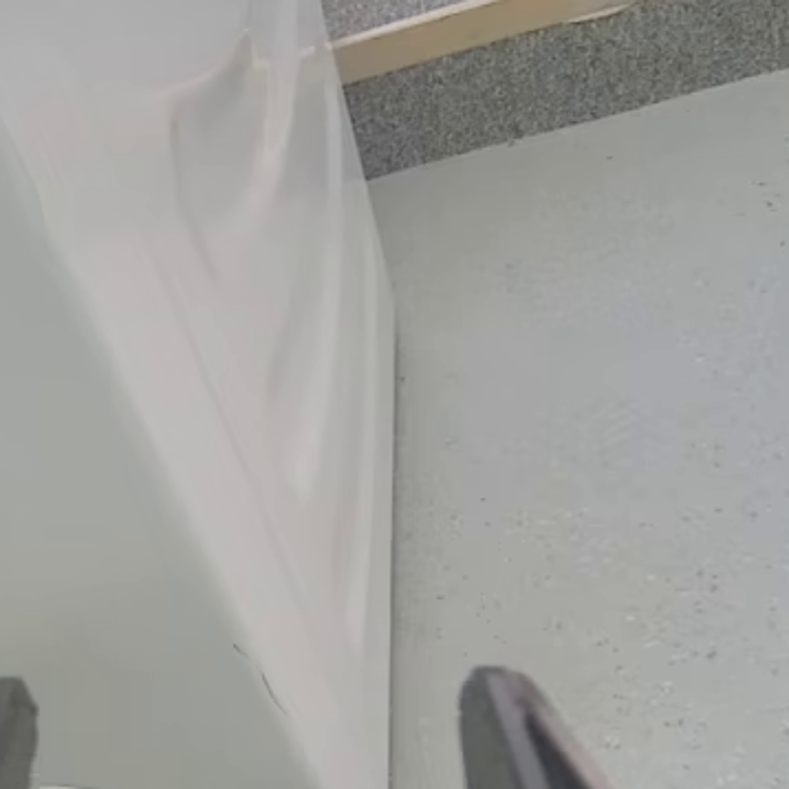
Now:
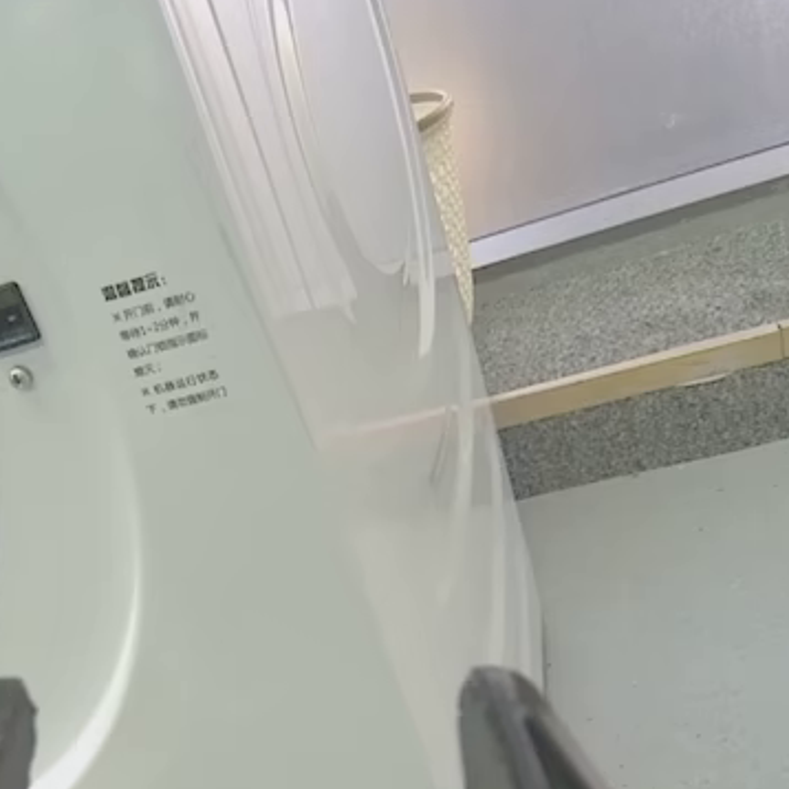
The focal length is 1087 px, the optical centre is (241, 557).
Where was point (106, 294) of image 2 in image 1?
out of view
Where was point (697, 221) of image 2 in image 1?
out of view
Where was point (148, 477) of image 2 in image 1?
out of view
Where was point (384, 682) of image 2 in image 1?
[106, 412]
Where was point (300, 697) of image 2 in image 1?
out of view
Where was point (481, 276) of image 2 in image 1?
out of view
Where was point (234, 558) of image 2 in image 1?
out of view
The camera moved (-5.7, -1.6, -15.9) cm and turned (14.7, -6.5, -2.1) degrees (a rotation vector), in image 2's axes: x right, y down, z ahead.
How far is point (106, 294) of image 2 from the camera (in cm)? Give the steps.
Match in image 1: out of view, so can't triangulate
Depth by eye ≈ 35.1 cm
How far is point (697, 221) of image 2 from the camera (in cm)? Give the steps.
Match in image 1: out of view, so can't triangulate
Depth by eye ≈ 119.7 cm
